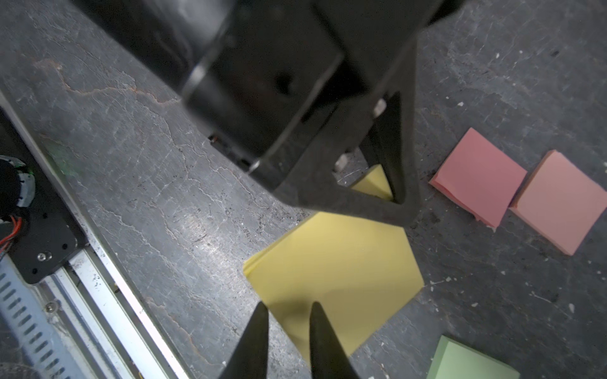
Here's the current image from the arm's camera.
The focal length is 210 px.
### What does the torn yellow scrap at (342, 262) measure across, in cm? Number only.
7.6

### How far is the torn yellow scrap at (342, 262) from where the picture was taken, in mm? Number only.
100

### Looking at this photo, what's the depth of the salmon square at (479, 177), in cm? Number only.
23.5

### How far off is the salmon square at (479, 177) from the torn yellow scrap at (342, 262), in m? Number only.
0.232

